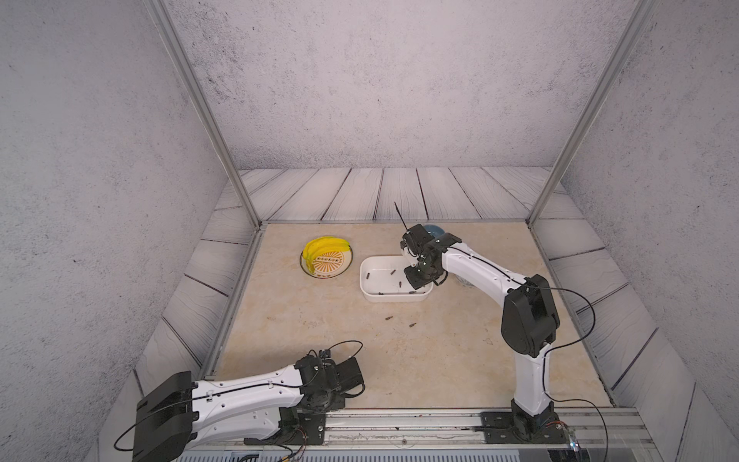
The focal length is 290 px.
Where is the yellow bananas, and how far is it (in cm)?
(314, 247), 107.5 cm
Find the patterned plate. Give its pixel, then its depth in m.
(326, 265), 1.083 m
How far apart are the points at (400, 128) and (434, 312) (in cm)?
62.3
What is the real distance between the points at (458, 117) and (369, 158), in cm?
32.6
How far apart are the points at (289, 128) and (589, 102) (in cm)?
94.4
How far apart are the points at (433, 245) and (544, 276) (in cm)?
62.4
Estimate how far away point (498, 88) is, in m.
0.87
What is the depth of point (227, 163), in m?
1.02
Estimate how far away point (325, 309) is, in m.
0.98
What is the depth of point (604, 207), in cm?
87.5
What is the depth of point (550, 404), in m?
0.65
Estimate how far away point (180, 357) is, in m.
0.80
